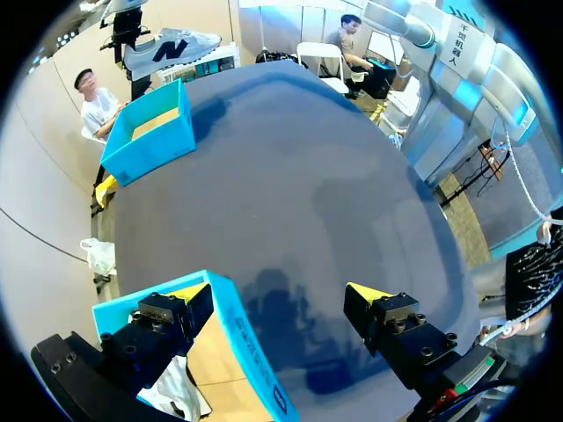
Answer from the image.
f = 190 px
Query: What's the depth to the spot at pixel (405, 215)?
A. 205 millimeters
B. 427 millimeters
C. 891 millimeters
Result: B
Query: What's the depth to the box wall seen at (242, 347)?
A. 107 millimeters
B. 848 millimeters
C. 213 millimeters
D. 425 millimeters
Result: C
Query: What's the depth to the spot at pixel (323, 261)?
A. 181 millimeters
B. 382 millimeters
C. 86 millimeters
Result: B
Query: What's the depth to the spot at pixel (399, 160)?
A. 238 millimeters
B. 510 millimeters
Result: B
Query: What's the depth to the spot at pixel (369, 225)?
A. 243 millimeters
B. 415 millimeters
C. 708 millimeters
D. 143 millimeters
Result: B
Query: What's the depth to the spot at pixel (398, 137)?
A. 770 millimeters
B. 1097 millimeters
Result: B
